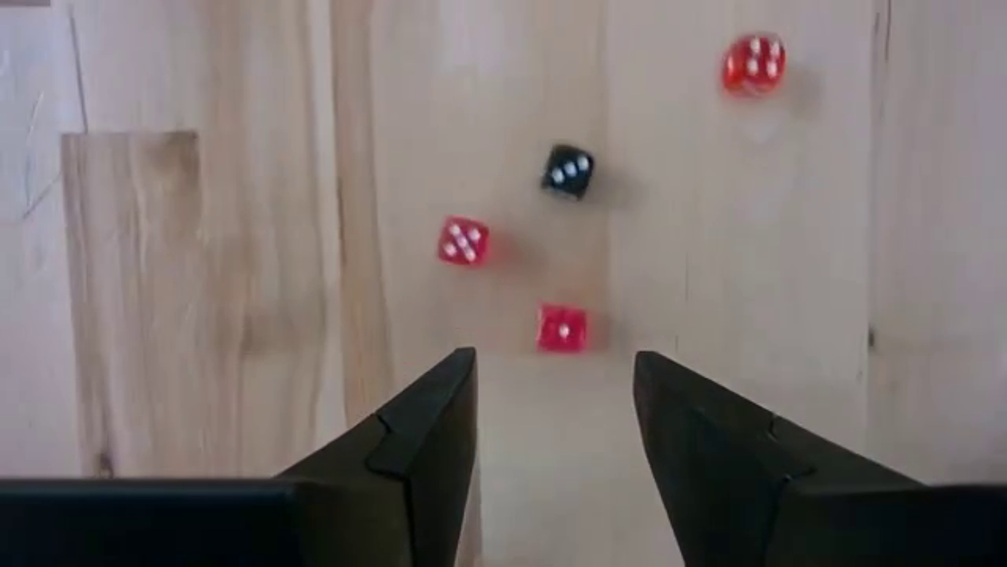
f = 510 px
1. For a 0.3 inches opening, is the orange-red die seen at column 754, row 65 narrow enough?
No.
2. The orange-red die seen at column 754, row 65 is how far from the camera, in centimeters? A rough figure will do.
I'd say 16 centimeters.
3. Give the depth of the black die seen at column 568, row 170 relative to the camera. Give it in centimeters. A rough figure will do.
That's 16 centimeters.
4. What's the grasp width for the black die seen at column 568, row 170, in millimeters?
It measures about 15 millimeters.
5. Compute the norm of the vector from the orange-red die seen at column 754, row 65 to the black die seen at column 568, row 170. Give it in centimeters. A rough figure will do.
About 7 centimeters.
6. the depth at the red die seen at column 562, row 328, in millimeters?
168 millimeters, roughly.
